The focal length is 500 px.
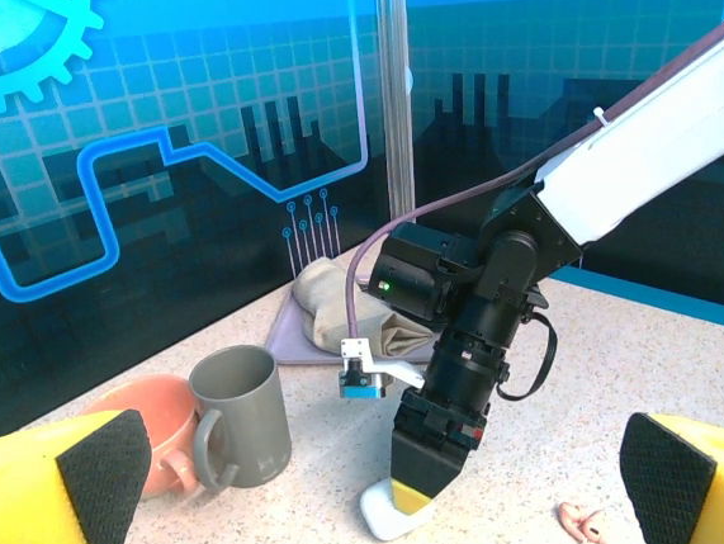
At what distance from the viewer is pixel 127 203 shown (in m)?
0.622

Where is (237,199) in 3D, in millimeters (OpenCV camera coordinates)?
(-185, -108, 740)

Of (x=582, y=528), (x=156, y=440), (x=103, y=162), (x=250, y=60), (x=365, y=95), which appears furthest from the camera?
(x=365, y=95)

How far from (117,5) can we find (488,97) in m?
0.547

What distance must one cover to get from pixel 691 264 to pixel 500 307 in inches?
19.82

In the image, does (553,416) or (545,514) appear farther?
(553,416)

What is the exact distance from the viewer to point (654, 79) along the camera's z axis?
28.9 cm

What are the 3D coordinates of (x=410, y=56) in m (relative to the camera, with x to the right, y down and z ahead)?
(0.086, -0.386, 0.869)

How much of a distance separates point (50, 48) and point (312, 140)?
38.5 centimetres

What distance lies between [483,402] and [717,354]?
0.396 meters

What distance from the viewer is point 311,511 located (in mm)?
455

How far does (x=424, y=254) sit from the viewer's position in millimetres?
383

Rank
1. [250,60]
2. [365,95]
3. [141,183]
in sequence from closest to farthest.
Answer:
[141,183]
[250,60]
[365,95]

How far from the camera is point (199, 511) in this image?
46.7cm

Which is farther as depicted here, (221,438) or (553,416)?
(553,416)

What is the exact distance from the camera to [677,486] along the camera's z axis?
77mm

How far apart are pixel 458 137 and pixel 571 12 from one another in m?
0.270

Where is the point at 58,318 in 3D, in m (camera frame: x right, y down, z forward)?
(-0.362, 0.056, 0.598)

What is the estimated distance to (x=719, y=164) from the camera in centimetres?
61.9

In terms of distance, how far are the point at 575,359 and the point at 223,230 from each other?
51.4cm

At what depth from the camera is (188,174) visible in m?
0.673

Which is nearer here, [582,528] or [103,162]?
[582,528]

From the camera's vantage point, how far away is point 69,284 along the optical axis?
597 millimetres
